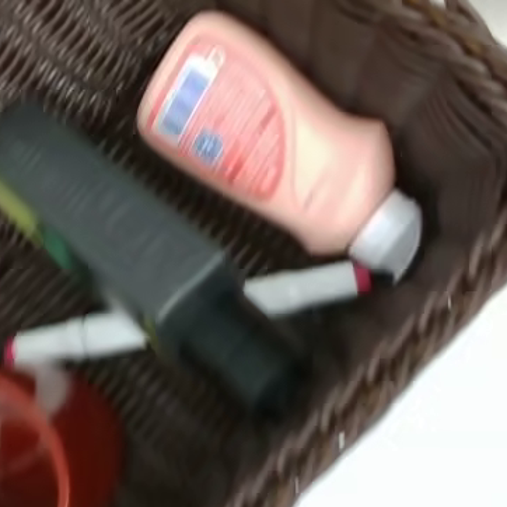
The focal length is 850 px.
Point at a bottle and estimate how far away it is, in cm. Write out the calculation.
Pixel: (228, 111)
Edge pixels: (161, 63), (420, 232)
Apparent size = sqrt((420 - 161)**2 + (232 - 63)**2) = 309 px
Actual size ~ 10.6 cm
Distance from the camera = focal length * actual size / apparent size = 850 * 10.6 / 309 = 29.2 cm
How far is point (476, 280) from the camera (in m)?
0.237
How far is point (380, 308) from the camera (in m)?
0.281
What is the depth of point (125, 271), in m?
0.265
